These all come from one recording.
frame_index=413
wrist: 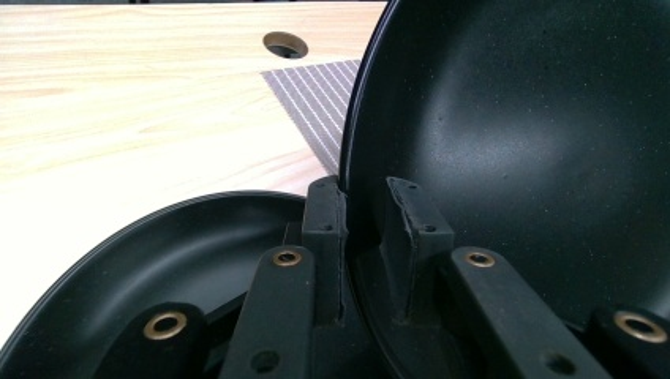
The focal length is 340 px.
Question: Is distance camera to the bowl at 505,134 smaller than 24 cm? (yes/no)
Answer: Yes.

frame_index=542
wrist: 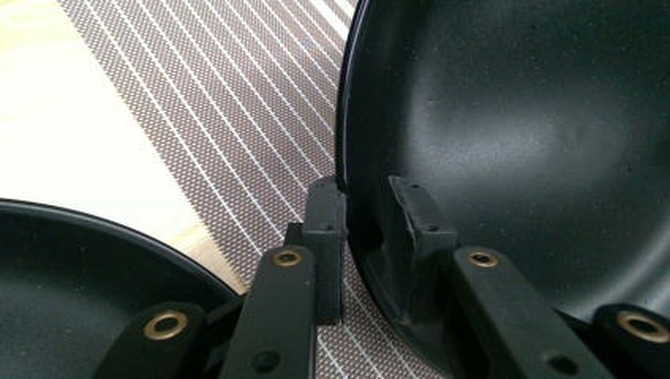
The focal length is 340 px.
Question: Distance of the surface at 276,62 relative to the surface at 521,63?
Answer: 13.8 cm.

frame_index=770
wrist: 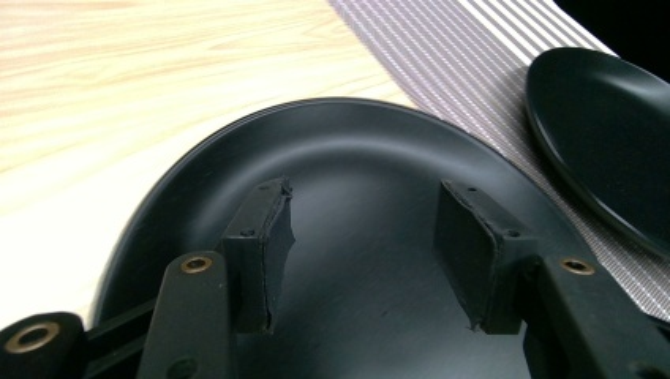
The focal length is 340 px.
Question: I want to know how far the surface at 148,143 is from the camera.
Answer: 18.6 cm.

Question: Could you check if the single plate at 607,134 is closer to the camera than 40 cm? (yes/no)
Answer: Yes.

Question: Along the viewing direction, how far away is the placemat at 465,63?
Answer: 29.9 cm.

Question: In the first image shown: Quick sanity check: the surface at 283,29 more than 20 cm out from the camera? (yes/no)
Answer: Yes.

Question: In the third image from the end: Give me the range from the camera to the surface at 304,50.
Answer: 37.7 cm.

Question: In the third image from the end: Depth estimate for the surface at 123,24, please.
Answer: 31.9 cm.

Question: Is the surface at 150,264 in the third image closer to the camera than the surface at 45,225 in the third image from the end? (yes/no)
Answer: Yes.

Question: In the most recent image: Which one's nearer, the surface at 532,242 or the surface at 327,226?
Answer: The surface at 532,242.

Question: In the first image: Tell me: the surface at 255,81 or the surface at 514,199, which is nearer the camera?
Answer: The surface at 514,199.

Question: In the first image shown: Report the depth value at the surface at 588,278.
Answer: 16.0 cm.

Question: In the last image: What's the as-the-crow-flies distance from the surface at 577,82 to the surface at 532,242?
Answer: 31.0 cm.

